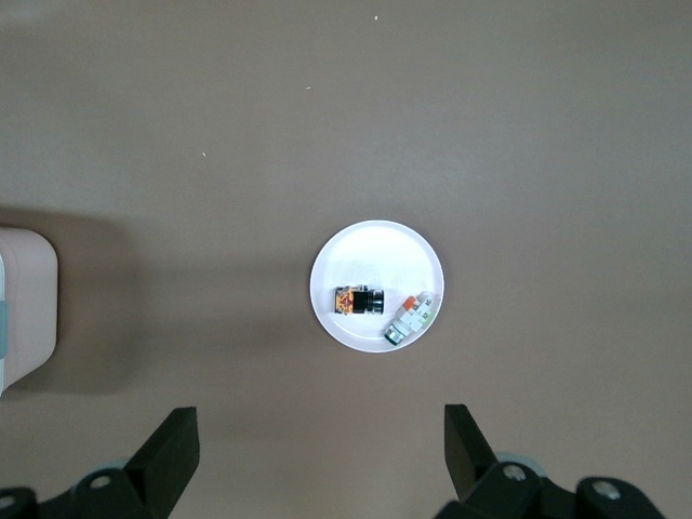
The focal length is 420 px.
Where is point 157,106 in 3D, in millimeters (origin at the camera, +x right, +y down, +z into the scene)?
(-258, -209, 562)

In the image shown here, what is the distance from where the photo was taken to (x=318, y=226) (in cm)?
58.4

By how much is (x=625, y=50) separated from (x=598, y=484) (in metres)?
0.661

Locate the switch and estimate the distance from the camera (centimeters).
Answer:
[357,302], 56.4 centimeters

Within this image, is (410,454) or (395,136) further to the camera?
(410,454)

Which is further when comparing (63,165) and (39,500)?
(39,500)

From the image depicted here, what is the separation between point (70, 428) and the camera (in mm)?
607

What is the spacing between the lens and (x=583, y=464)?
2.064ft

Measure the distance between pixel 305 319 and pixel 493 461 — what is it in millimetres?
495

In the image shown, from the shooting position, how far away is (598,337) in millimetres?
608

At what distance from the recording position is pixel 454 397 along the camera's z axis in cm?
61.4

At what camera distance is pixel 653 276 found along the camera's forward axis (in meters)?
0.600

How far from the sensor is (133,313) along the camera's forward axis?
1.941 feet

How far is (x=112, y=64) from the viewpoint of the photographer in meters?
0.555

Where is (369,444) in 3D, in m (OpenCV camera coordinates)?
(0.031, 0.273, 0.619)

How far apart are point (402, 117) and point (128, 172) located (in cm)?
38.4

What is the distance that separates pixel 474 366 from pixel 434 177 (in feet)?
0.911

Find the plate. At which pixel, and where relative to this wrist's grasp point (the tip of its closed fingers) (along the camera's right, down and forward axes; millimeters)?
(373, 243), offset (46, -84, 420)
